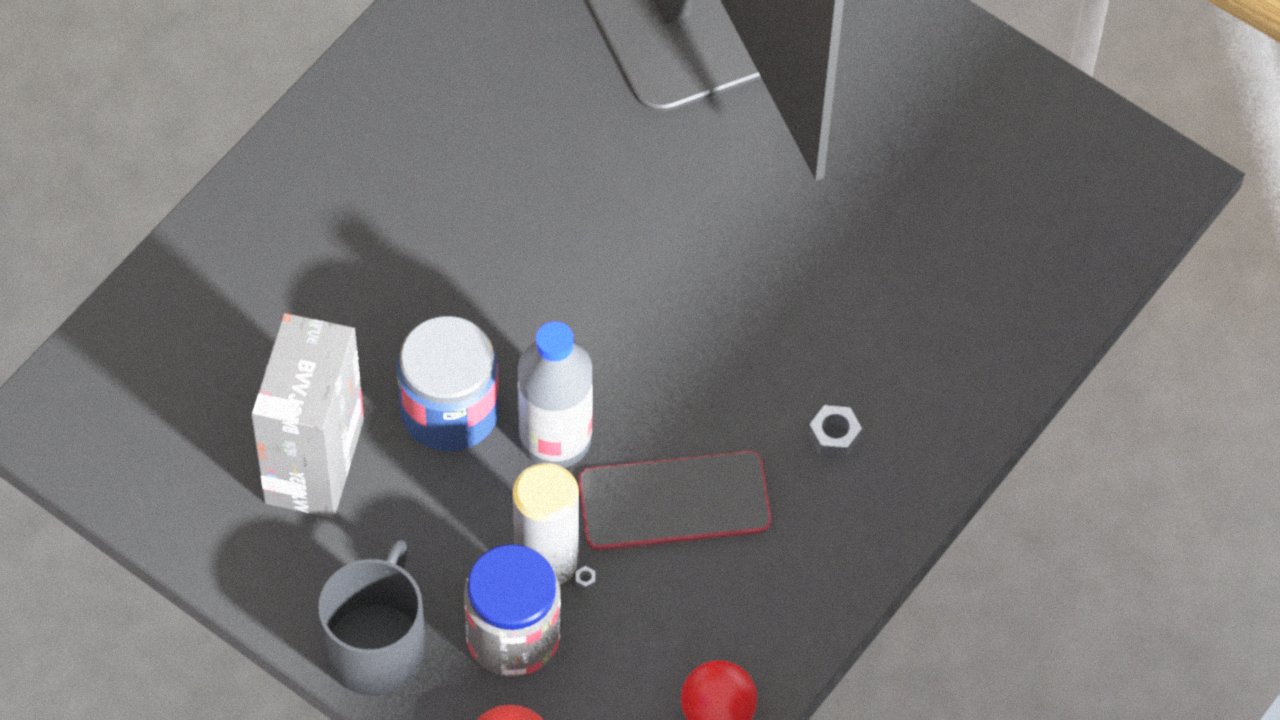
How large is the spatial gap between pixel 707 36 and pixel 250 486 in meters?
0.602

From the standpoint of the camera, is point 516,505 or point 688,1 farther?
point 688,1

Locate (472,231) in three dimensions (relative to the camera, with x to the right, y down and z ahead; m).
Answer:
(-0.148, -0.114, 3.437)

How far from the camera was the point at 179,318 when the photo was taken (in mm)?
3390

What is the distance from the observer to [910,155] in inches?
137.09

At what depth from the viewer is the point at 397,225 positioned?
3.438 m

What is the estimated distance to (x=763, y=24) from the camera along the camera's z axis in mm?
3324

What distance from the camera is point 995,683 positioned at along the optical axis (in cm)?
418.0

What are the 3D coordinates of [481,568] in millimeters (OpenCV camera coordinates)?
(-129, 170, 3164)

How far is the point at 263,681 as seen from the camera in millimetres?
4166

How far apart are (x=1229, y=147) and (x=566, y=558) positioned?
153.6cm

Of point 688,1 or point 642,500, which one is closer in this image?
point 642,500

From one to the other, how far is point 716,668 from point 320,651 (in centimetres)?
33.5

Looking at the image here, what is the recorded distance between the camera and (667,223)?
3444mm

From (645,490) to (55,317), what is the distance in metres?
1.267

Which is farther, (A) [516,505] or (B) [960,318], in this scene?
(B) [960,318]

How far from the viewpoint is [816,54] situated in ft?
10.512
